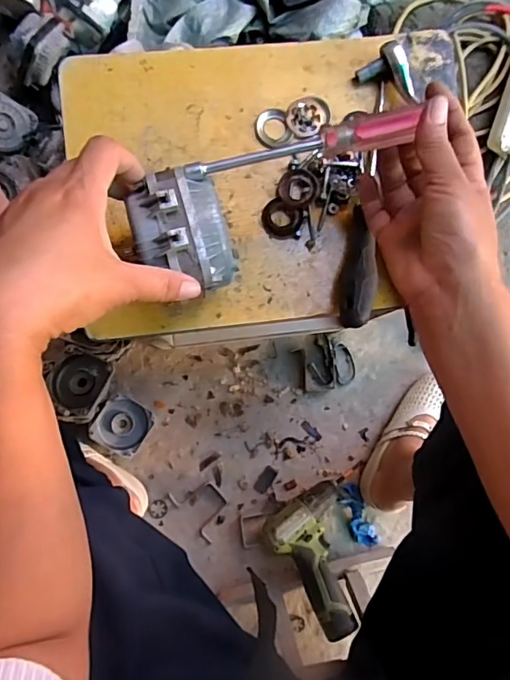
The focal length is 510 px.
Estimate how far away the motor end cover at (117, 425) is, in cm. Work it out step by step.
Edges: (137, 402), (104, 450)
True size parallel to the image plane ~ 9.4 cm
Apparent size = sqrt((137 - 104)**2 + (450 - 402)**2) = 58 px
Depth = focal length * true size / apparent size = 510 * 9.4 / 58 = 82.7 cm
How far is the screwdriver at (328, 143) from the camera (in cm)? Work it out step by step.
Edges: (183, 171), (418, 122)
True size parallel to the image plane ~ 16.1 cm
Apparent size = sqrt((418 - 183)**2 + (171 - 122)**2) = 240 px
Depth = focal length * true size / apparent size = 510 * 16.1 / 240 = 34.2 cm
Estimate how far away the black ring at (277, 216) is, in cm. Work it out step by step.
Edges: (260, 218), (304, 218)
True size parallel to the image plane ~ 3.6 cm
Apparent size = 304 - 260 = 44 px
Depth = focal length * true size / apparent size = 510 * 3.6 / 44 = 41.7 cm
